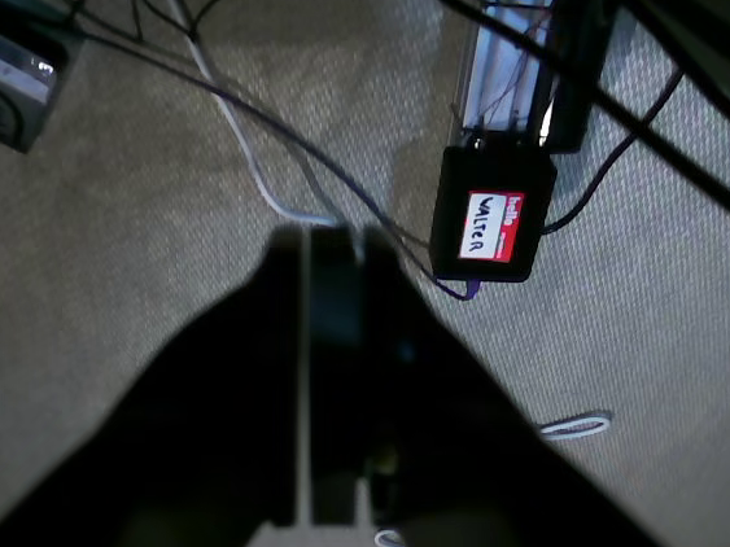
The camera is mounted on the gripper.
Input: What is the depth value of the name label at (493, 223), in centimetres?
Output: 67.7 cm.
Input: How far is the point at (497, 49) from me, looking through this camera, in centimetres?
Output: 60.3 cm.
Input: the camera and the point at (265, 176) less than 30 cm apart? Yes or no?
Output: No.
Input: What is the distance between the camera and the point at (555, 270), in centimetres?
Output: 76.9 cm.
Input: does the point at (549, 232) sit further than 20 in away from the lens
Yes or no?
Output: Yes.
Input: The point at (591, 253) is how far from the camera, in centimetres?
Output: 75.8 cm.
